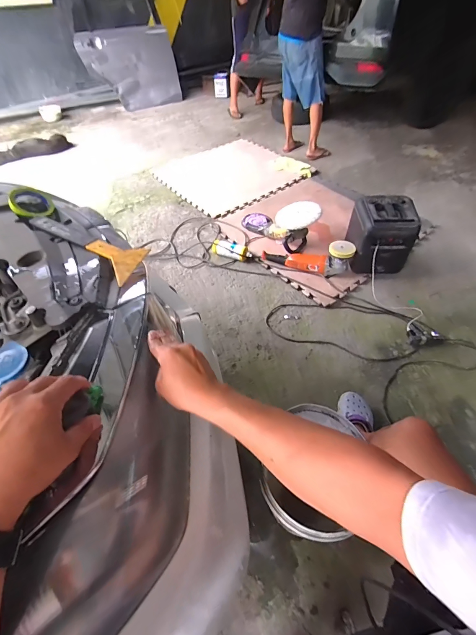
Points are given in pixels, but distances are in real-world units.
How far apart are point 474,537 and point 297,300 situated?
136.5 cm

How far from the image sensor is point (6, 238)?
2.196 feet

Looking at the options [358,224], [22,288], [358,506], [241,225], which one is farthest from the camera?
[241,225]

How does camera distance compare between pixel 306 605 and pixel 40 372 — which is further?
pixel 306 605

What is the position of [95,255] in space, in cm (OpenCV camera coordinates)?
(-29.4, -12.8, 63.1)

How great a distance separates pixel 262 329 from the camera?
4.862 feet

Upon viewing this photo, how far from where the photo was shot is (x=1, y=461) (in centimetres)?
25.5

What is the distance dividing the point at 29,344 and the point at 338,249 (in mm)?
1401

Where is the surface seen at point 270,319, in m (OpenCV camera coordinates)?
(0.161, 0.009, 1.516)

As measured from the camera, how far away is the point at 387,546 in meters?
0.318

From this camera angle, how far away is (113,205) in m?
2.338

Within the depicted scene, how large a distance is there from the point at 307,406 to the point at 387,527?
0.580m

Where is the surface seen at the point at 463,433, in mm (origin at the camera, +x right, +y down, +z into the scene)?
(810, 418, 1099)

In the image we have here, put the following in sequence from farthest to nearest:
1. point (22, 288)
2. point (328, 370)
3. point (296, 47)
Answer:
point (296, 47) → point (328, 370) → point (22, 288)

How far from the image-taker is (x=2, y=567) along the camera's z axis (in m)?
0.241

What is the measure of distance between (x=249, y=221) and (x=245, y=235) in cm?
13.5

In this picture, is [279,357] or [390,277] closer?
[279,357]

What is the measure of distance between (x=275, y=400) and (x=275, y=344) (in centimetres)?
26.5

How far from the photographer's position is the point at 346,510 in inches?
13.56

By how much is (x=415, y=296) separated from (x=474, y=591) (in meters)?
1.509

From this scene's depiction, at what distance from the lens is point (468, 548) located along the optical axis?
23.9 centimetres

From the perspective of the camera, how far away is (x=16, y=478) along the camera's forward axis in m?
0.255

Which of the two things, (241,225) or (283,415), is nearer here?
(283,415)
